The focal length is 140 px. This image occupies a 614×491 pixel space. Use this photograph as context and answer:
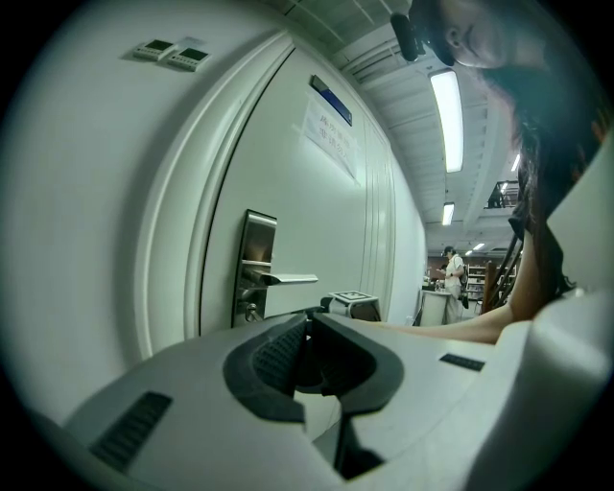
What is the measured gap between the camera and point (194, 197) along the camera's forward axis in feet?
0.650

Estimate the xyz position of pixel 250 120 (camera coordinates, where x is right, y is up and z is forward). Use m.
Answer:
(-0.133, 0.290, 0.262)

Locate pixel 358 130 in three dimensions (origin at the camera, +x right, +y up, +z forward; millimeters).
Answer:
(265, 604, 628)

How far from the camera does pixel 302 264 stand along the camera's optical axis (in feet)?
1.207

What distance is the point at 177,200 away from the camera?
17.6 cm

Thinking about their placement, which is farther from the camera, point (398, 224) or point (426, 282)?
point (426, 282)

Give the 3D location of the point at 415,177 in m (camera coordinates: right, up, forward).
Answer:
(1.748, 1.089, 1.914)

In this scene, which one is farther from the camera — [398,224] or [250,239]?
[398,224]

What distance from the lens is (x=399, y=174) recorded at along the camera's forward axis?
127.7cm

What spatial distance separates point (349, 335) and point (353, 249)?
1.621 ft

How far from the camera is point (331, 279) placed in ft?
1.472

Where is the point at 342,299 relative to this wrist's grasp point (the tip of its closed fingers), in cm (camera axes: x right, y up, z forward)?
(4.5, -3.1, 10.1)

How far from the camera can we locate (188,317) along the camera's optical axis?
0.192 m

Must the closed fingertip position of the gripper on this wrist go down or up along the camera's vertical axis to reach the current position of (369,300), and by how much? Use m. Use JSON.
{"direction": "down", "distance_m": 0.036}

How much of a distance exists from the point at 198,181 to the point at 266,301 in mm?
268

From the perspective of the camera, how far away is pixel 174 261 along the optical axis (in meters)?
0.177

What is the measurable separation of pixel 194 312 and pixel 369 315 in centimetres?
29.7

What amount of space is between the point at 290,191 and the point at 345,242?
271 millimetres

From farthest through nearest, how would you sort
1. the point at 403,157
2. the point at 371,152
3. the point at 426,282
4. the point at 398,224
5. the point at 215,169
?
the point at 426,282 > the point at 403,157 > the point at 398,224 > the point at 371,152 > the point at 215,169

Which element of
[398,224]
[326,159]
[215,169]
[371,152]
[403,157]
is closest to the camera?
[215,169]

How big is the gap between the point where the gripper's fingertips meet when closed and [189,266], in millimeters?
225

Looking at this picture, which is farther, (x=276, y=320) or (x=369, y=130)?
(x=369, y=130)

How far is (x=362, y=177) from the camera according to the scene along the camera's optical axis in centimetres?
61.1

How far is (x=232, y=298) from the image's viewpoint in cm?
24.8

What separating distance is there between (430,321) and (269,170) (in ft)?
10.767

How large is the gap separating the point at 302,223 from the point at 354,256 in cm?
28.2

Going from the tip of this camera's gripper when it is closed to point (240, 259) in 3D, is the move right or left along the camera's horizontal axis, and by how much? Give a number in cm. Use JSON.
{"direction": "left", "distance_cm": 13.4}
